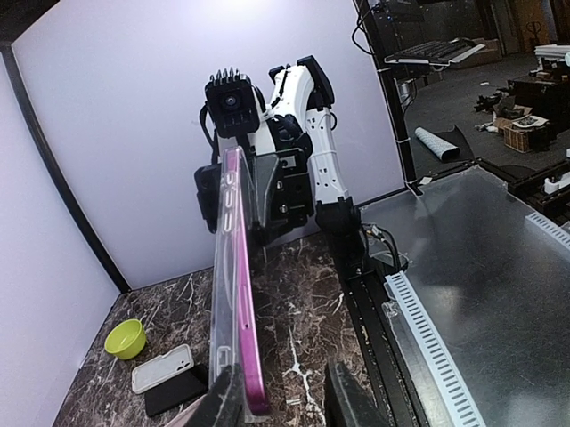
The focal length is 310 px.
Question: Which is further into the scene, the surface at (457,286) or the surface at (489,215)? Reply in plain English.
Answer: The surface at (489,215) is the farther one.

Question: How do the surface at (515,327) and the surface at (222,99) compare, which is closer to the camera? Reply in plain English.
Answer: The surface at (222,99), it seems.

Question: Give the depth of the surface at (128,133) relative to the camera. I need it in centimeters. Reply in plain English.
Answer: Its depth is about 77.5 cm.

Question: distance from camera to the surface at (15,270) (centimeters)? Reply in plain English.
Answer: I'd estimate 57.1 cm.

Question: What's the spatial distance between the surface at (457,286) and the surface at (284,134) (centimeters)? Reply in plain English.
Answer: 40.5 cm or so.

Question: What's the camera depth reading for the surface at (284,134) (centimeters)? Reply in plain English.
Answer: I'd estimate 38.4 cm.

